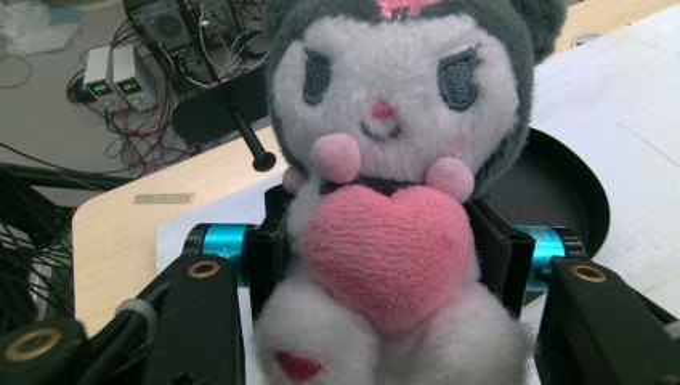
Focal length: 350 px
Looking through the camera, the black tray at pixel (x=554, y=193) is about 31.0 centimetres away.
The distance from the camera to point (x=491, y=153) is 6.3 centimetres.
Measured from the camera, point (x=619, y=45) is 42.3 centimetres away.
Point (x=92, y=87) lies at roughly 129.4 centimetres from the camera.
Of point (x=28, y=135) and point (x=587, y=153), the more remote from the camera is point (x=28, y=135).
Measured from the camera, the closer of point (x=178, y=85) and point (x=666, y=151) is point (x=666, y=151).
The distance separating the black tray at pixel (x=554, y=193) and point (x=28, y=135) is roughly 180.1 centimetres.
